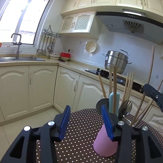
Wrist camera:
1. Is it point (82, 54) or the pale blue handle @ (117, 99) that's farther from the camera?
Point (82, 54).
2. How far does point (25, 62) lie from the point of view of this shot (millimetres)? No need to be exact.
~710 mm.
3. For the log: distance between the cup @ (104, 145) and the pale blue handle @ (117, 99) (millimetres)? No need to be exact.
~117 mm.
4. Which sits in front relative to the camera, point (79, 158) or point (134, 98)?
Point (79, 158).
